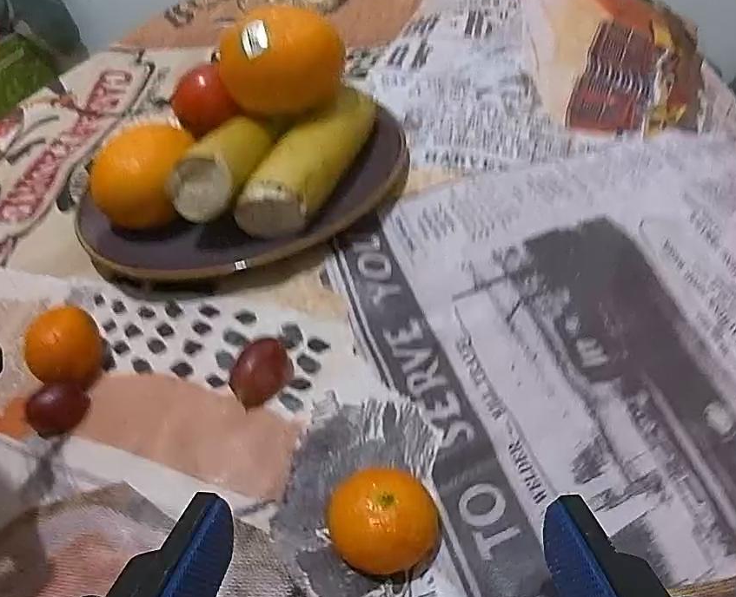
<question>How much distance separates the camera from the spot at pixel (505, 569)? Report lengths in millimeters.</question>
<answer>About 147 millimeters.</answer>
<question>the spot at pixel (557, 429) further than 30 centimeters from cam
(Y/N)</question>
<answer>N.</answer>
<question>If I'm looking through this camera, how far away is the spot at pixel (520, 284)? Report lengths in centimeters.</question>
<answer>About 22.9 centimeters.</answer>
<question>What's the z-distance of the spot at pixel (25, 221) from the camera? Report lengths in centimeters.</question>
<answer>About 31.1 centimeters.</answer>
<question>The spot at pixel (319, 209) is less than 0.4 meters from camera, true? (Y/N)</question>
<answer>Y.</answer>
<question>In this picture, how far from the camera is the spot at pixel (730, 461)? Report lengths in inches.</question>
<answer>About 6.3 inches.</answer>
